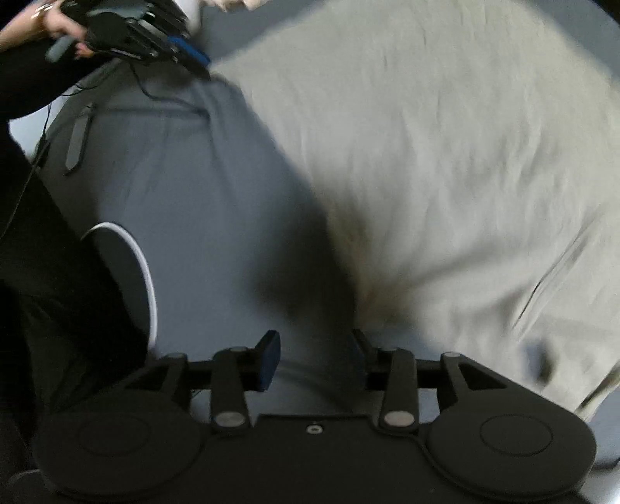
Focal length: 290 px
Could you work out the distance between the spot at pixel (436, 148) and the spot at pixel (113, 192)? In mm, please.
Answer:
About 357 mm
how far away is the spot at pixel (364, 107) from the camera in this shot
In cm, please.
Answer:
About 21.2 cm
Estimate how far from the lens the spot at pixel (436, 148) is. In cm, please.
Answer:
About 19.2 cm
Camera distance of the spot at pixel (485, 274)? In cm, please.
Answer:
About 17.8 cm
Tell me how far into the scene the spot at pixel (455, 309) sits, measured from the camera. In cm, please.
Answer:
About 18.2 cm
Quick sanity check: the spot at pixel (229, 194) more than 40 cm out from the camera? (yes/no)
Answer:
No
